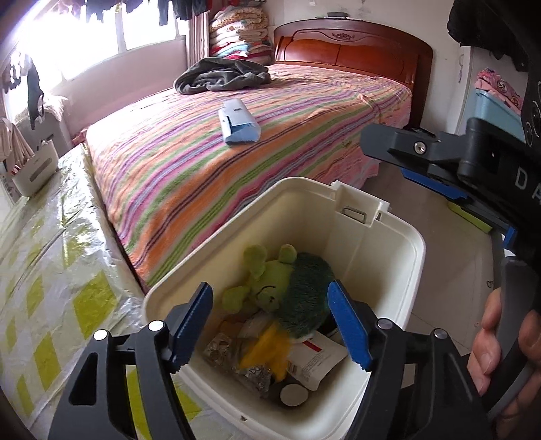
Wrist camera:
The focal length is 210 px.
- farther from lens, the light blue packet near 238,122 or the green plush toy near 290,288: The light blue packet
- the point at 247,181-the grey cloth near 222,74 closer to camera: The point at 247,181
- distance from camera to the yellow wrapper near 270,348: 7.7 inches
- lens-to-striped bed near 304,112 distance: 15.9 inches
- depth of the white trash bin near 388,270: 7.8 inches
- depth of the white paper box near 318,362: 7.0 inches
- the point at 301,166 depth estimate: 14.6 inches
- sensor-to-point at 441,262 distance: 28.8 inches
